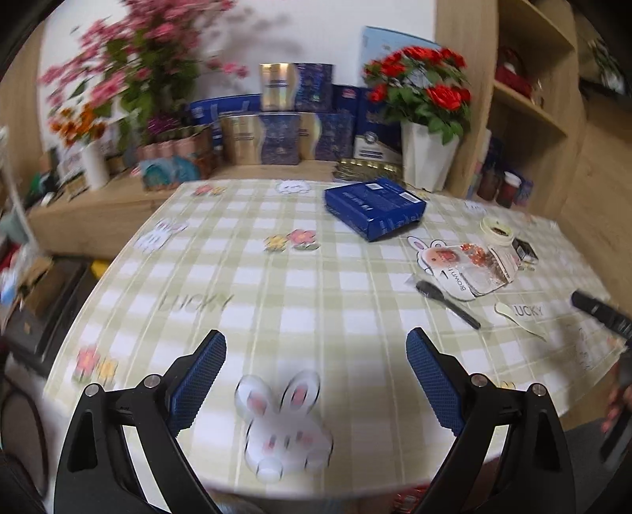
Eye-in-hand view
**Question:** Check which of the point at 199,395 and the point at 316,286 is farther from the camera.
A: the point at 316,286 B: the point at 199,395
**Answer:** A: the point at 316,286

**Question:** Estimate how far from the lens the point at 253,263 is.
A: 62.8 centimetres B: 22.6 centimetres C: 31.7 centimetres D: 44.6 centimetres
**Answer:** C: 31.7 centimetres

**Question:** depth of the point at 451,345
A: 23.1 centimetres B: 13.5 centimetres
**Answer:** A: 23.1 centimetres

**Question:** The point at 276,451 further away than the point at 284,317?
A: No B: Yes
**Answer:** A: No

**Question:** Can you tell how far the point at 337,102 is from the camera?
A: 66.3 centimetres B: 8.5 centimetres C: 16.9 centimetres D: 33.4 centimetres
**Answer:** A: 66.3 centimetres

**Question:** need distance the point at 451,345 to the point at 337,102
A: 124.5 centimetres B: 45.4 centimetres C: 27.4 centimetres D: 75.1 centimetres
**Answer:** D: 75.1 centimetres

